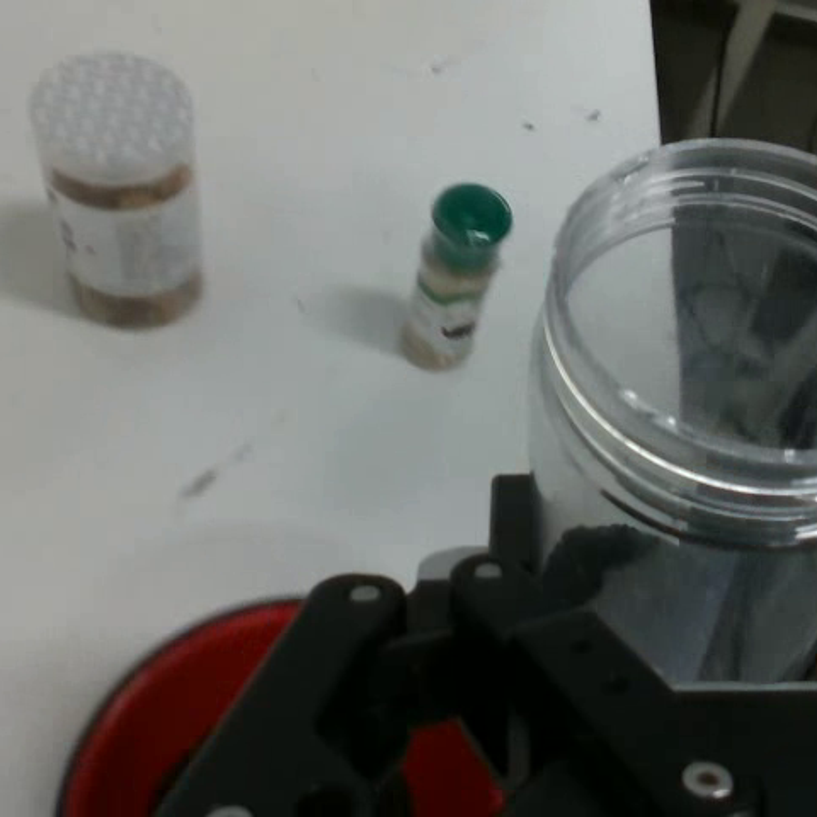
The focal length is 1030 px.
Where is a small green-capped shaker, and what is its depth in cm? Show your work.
Pixel: (455, 273)
Edges: (419, 264), (489, 287)
Span in the image = √((489 − 419)² + (287 − 264)²) = 74 px
Physical span ≈ 3.4 cm
Distance = focal length × physical span ÷ span in the image = 1030 × 3.4 ÷ 74 = 47.3 cm
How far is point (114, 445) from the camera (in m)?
0.477
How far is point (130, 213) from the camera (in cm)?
44.0
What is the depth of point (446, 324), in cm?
50.5
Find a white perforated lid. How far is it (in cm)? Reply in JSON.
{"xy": [113, 113], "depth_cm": 42.6}
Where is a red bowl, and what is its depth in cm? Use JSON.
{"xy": [160, 714], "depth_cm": 38.0}
